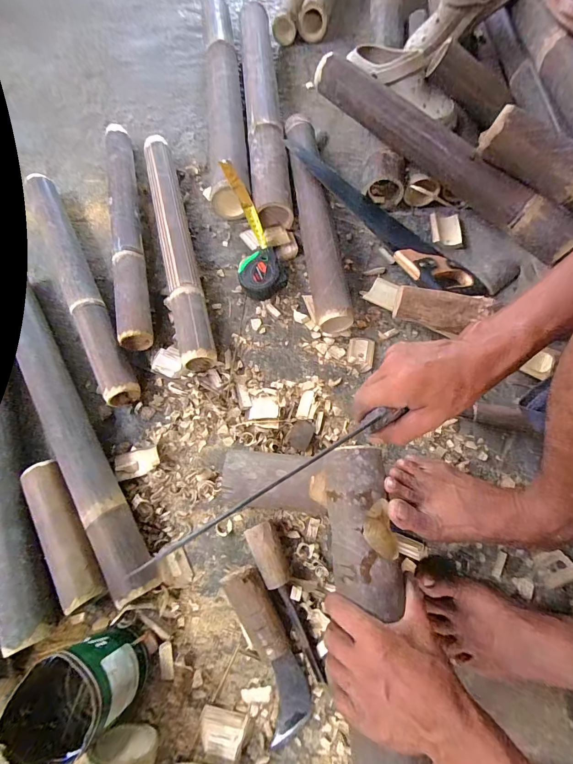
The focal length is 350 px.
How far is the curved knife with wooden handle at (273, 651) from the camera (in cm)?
43.9
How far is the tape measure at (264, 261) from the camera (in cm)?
64.3
